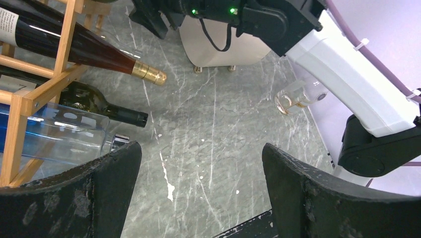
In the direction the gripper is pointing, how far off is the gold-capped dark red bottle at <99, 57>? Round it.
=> 22 centimetres
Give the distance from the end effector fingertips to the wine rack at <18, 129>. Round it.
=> 20 centimetres
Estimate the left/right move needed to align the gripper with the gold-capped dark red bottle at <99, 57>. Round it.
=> Left 18 centimetres
